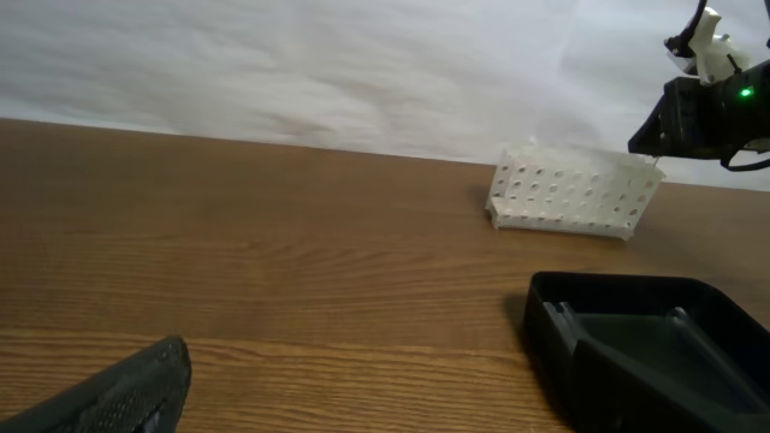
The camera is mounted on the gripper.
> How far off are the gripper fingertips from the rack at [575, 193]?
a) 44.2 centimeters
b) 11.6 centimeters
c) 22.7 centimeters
a)
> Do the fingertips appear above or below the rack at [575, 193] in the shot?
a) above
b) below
b)
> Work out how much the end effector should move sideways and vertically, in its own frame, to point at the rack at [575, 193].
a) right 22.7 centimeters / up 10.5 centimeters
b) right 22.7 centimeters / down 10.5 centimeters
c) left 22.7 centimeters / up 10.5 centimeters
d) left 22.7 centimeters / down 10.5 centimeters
b)
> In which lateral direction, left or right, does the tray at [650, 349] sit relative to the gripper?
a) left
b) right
b)
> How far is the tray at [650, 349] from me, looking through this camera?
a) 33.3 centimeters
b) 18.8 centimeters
a)
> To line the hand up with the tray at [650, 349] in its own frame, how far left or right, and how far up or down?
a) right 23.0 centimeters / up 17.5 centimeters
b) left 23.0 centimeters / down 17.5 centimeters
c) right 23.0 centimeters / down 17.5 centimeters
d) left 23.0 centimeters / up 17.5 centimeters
c)
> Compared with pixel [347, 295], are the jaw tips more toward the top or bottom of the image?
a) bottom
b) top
a)
